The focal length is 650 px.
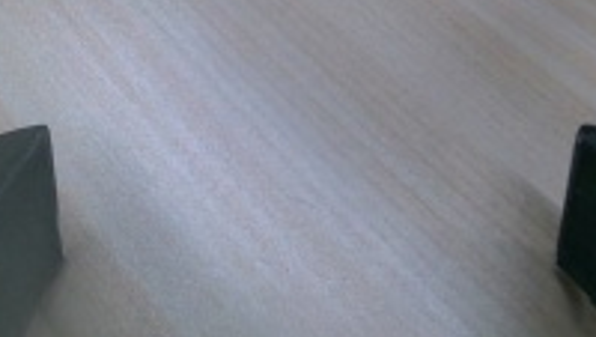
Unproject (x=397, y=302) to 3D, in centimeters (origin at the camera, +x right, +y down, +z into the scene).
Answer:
(1.5, 2.1, 10.3)

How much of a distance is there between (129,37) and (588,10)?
9.0 centimetres

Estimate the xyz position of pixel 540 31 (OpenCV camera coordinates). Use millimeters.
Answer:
(47, -27, 126)

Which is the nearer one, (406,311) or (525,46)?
(406,311)

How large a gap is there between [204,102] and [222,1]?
0.077 ft

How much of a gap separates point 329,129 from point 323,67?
1.3cm

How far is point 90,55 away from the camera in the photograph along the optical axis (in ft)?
0.389

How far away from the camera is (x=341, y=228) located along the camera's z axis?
0.107 metres

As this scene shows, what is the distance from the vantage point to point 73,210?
4.17 inches

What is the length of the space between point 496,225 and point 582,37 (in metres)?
0.044

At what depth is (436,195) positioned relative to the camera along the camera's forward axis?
0.364ft

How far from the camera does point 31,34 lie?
12.0cm

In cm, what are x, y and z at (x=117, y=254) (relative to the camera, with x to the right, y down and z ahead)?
(-2.9, 1.4, 10.3)

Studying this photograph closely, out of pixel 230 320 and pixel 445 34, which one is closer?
pixel 230 320

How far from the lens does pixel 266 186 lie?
0.110 metres

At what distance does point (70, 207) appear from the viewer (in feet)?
0.348

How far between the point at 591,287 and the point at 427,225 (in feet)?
0.083

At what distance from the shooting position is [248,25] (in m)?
0.123

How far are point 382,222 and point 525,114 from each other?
0.034m

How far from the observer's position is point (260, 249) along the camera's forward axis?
0.105 metres
